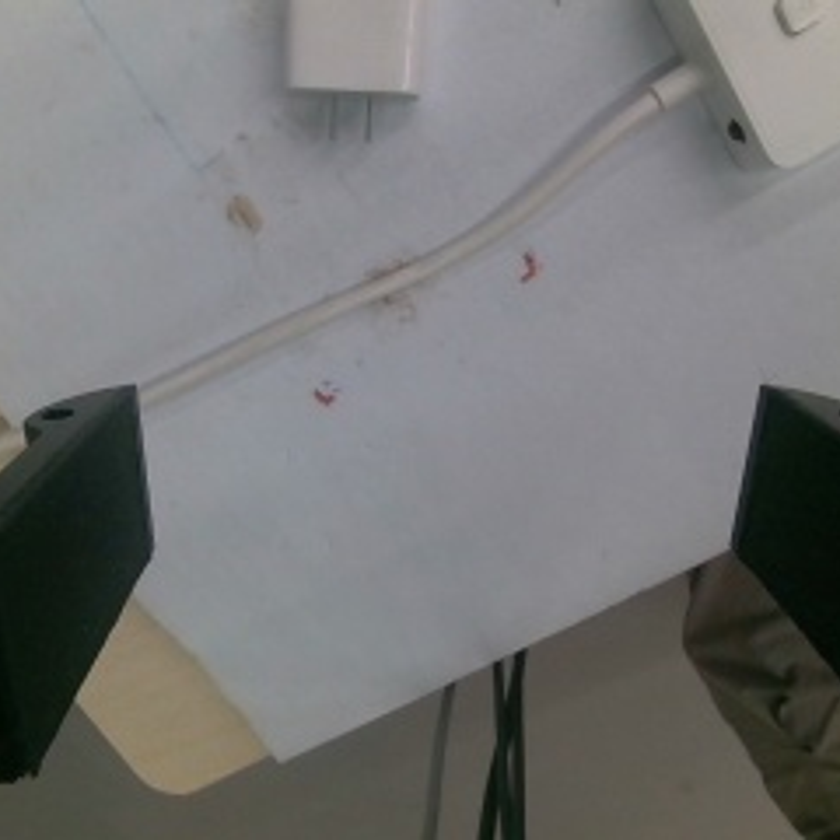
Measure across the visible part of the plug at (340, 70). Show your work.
Actual size ≈ 4.6 cm
Endpoints: (285, 70), (418, 70)
Size in pixels = 418 − 285 = 133 px
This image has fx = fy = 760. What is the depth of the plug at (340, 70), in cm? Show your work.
Distance from the camera = focal length × actual size / size in pixels = 760 × 4.6 / 133 = 26.3 cm
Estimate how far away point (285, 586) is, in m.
0.343
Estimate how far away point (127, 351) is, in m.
0.318
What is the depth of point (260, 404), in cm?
31.8
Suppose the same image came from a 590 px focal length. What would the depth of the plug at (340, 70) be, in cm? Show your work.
Distance from the camera = focal length × actual size / size in pixels = 590 × 4.6 / 133 = 20.4 cm
